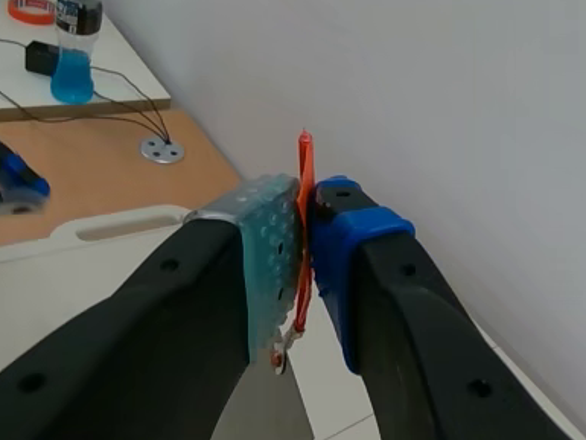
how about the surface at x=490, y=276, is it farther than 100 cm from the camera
no
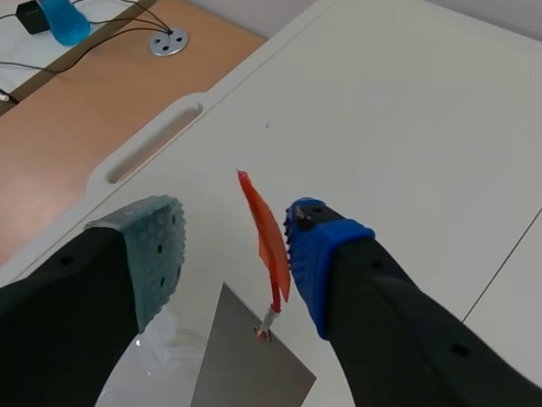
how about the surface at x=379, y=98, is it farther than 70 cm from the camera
no
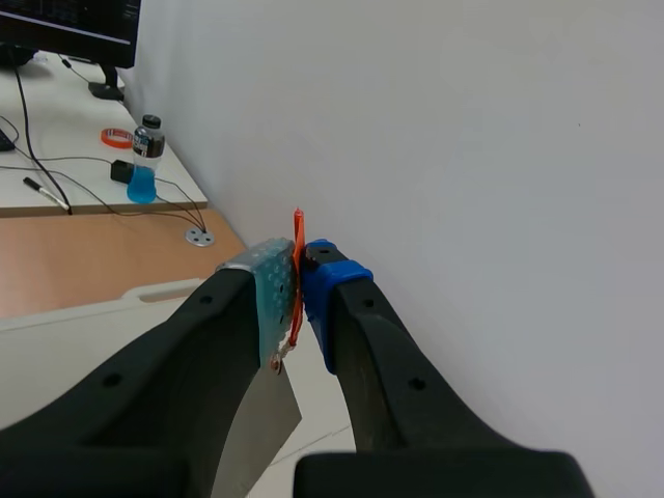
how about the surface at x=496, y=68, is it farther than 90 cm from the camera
no
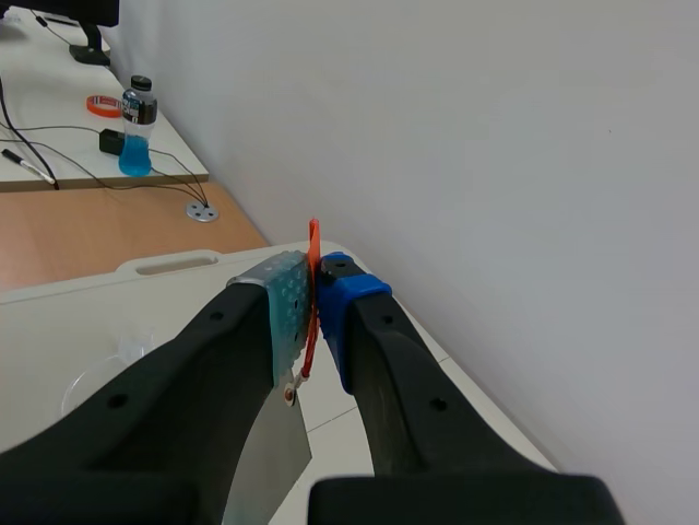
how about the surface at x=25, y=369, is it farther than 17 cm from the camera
yes
